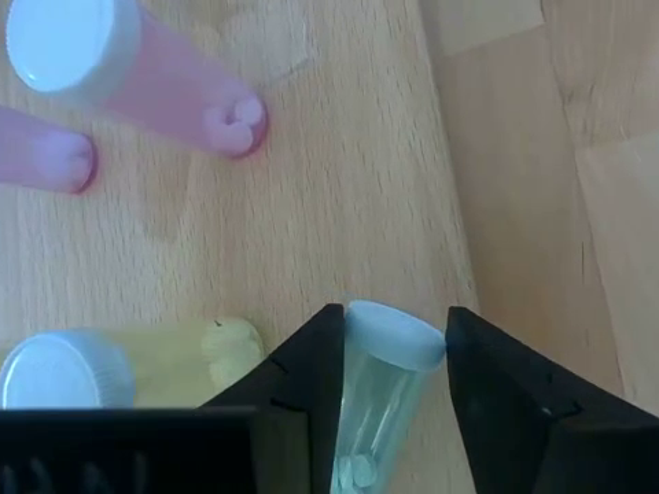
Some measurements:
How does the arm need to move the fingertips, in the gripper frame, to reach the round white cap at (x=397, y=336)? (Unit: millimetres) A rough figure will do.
left by 1 millimeter, down by 3 millimeters and forward by 1 millimeter
